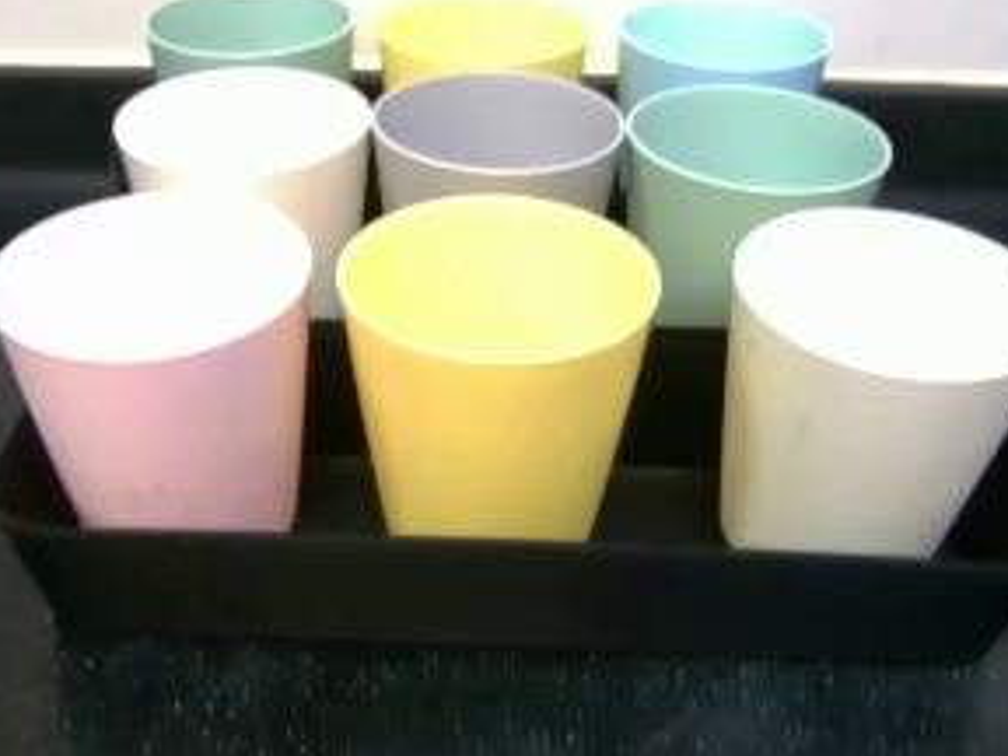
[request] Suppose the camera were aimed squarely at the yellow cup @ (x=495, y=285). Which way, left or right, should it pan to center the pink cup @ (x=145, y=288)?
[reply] left
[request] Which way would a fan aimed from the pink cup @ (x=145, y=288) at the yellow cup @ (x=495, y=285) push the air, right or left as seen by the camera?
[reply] right
